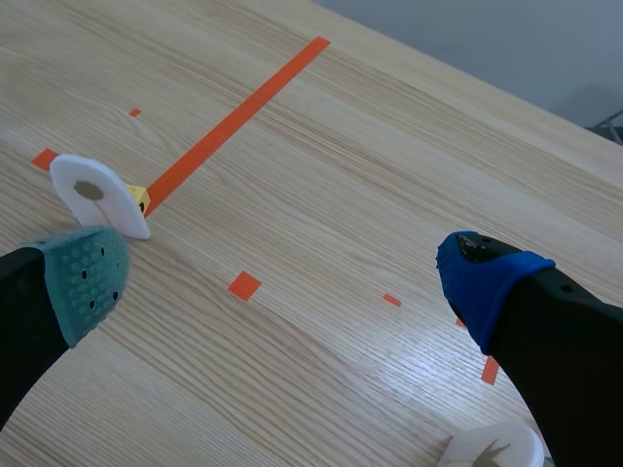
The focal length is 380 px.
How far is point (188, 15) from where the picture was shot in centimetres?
46.6

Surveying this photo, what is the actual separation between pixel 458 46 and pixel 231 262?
4.226 ft

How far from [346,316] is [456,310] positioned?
20.5 centimetres

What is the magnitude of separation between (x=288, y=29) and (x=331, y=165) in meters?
0.22

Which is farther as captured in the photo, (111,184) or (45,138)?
(45,138)

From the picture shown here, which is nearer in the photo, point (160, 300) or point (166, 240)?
point (160, 300)

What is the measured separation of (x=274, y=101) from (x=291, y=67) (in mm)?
63

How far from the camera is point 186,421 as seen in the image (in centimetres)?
25.2

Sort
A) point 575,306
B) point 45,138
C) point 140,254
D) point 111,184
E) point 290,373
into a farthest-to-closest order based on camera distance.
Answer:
point 45,138
point 140,254
point 290,373
point 111,184
point 575,306

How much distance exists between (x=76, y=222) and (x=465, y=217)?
34.8cm

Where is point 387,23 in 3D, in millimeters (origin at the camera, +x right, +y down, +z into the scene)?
(239, -710, 1290)

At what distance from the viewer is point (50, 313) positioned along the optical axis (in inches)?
3.27

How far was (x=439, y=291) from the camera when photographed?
32.6 cm

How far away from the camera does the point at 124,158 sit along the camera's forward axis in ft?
1.14

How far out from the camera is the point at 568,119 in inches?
54.41

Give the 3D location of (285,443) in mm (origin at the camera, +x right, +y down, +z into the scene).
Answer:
(-22, 143, 254)

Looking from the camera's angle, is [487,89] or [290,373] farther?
[487,89]

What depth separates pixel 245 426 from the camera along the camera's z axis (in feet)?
0.84

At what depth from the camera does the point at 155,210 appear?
1.071 feet

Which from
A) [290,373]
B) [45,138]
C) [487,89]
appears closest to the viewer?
[290,373]

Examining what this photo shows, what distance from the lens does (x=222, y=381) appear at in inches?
10.52

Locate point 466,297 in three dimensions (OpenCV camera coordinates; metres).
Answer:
(0.038, 0.017, 0.098)

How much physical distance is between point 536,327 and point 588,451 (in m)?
0.02
